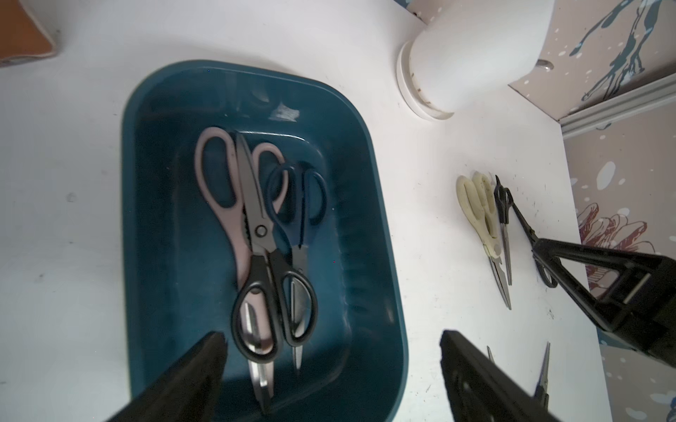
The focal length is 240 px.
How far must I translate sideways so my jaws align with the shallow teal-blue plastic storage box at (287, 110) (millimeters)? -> 39 millimeters left
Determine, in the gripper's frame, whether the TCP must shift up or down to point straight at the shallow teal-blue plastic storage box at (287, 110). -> up
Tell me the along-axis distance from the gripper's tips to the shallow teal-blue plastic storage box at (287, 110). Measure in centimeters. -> 15.1 centimeters
